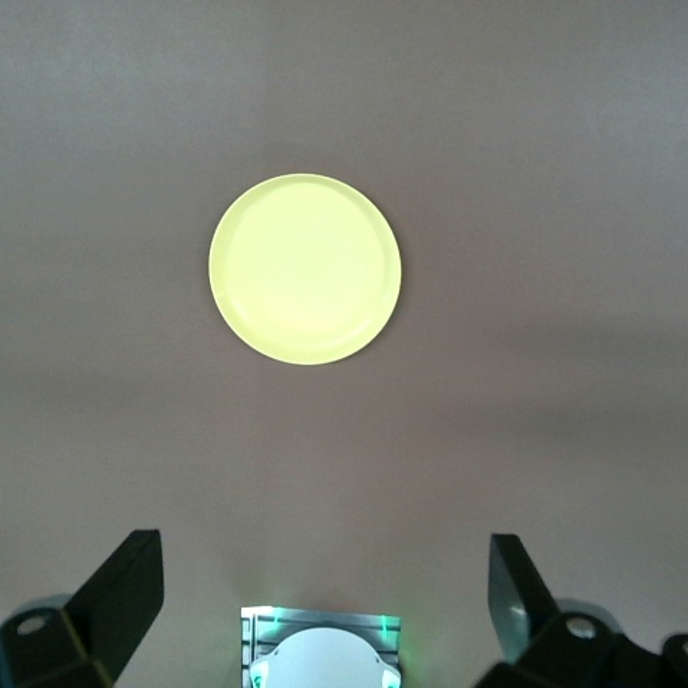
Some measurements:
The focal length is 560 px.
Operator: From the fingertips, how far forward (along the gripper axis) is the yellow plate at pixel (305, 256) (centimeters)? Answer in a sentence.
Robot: Looking down the gripper's axis, the fingertips are behind the yellow plate at pixel (305, 256) by 39.6 centimeters.
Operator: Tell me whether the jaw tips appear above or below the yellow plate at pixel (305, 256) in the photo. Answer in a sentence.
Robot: In the photo, the jaw tips are below the yellow plate at pixel (305, 256).
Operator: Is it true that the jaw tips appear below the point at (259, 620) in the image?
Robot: No.
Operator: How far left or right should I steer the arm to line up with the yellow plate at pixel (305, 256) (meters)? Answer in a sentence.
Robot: Seen from the wrist camera, the yellow plate at pixel (305, 256) is offset from the fingertips by 0.047 meters left.
